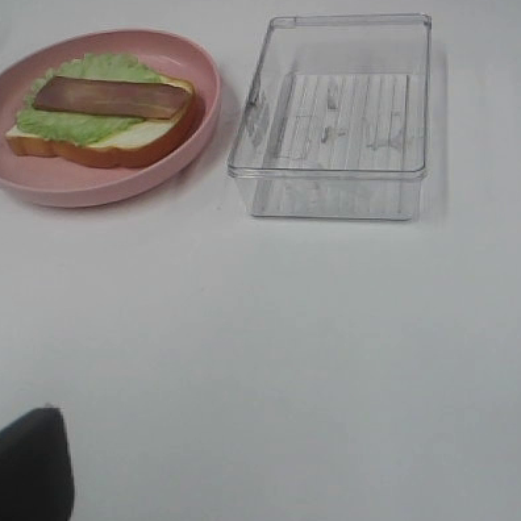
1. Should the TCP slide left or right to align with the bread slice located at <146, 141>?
Left
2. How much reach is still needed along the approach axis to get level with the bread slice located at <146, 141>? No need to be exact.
40 cm
